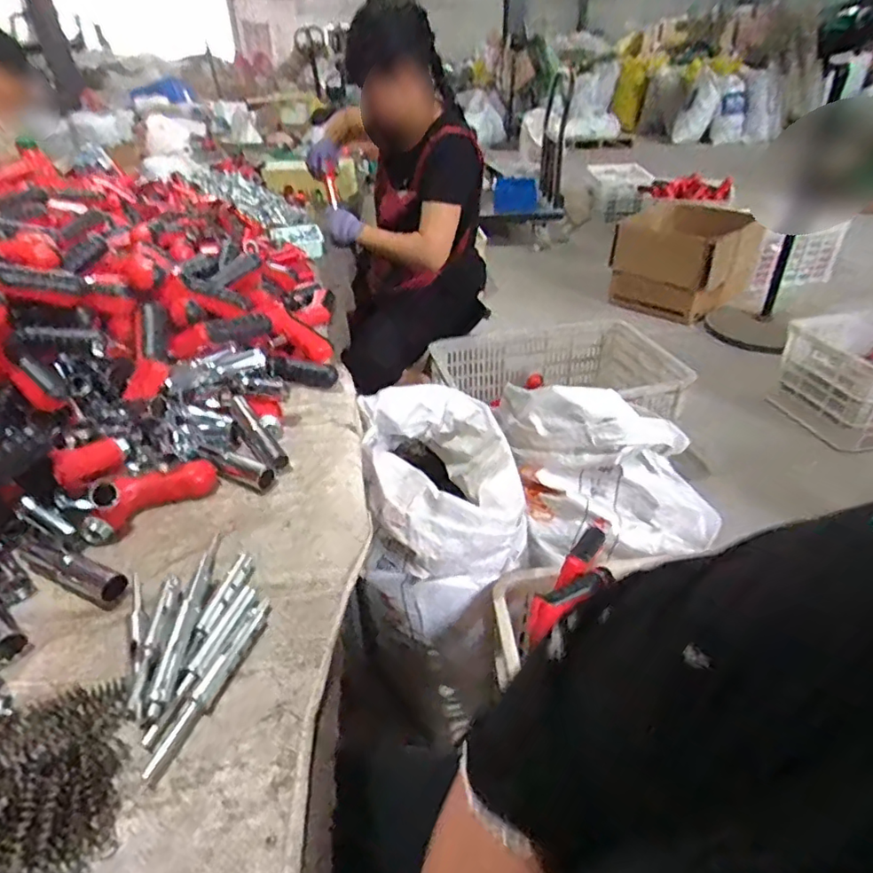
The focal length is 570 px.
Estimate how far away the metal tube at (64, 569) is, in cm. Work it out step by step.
Edge pixels: (20, 542), (124, 597)
Real size ≈ 11.6 cm
Apparent size = √((124 − 20)² + (597 − 542)²) = 118 px
Depth = focal length × real size ÷ apparent size = 570 × 11.6 ÷ 118 = 56.0 cm
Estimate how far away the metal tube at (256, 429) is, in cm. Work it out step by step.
Edge pixels: (229, 399), (281, 470)
Real size ≈ 11.1 cm
Apparent size = √((281 − 229)² + (470 − 399)²) = 88 px
Depth = focal length × real size ÷ apparent size = 570 × 11.1 ÷ 88 = 71.9 cm
